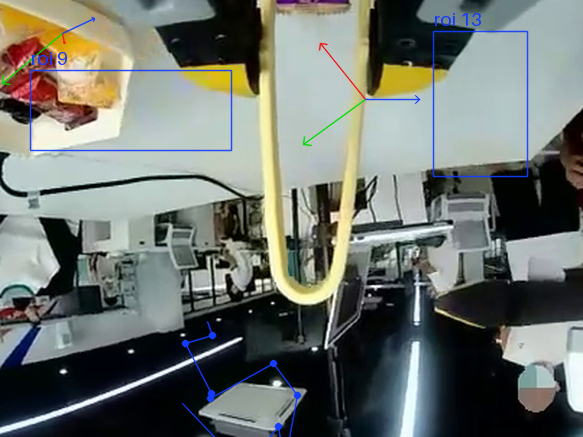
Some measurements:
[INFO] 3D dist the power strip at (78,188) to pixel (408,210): 181.9 centimeters.
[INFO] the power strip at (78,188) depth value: 32.2 centimeters.
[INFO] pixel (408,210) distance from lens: 183.1 centimeters.
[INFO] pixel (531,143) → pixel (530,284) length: 34.7 centimeters.
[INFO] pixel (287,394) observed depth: 304.2 centimeters.
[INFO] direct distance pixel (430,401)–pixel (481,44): 398.0 centimeters.
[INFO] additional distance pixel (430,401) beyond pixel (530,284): 282.5 centimeters.
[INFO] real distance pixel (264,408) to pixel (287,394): 40.2 centimeters.
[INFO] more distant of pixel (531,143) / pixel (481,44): Pixel (531,143).
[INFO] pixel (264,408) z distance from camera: 272.1 centimeters.
